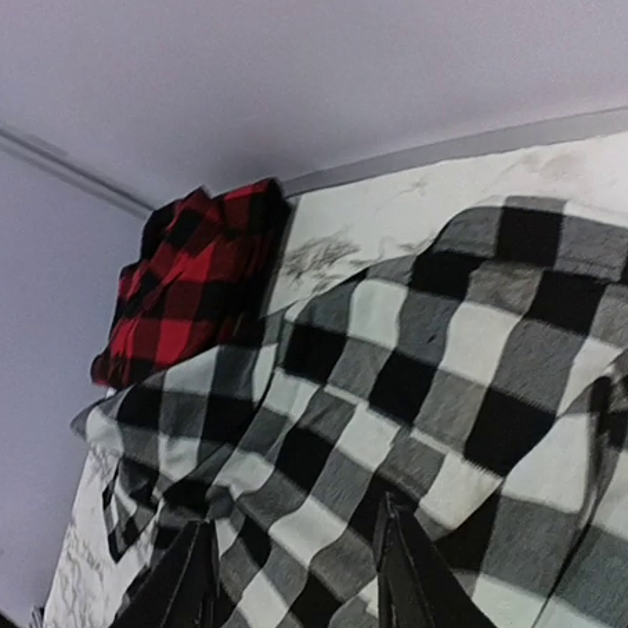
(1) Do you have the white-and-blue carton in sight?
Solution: no
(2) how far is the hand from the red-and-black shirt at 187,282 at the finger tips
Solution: around 0.337 metres
